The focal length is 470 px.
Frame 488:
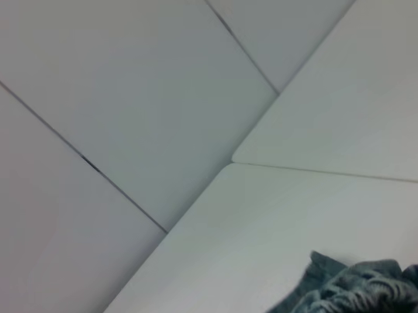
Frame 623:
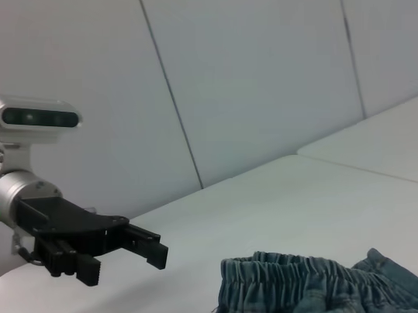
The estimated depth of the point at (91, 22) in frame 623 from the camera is 0.798m.
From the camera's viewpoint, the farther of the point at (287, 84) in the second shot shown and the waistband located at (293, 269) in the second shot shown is the point at (287, 84) in the second shot shown.
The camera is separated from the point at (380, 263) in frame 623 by 0.432m.
